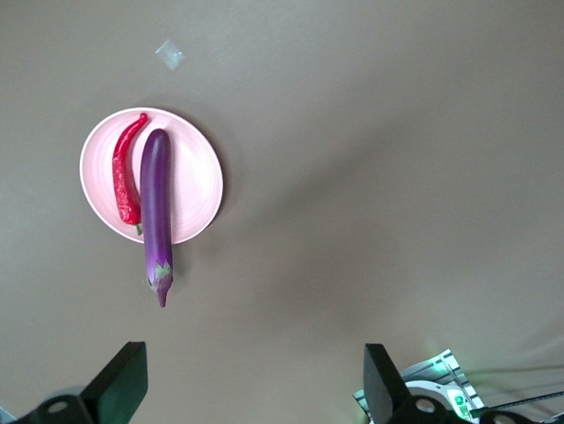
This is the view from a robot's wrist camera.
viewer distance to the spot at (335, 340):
25.0 inches
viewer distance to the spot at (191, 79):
19.1 inches
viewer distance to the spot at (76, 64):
18.9 inches
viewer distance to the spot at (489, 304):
23.8 inches
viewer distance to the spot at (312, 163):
20.6 inches
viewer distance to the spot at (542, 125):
19.7 inches
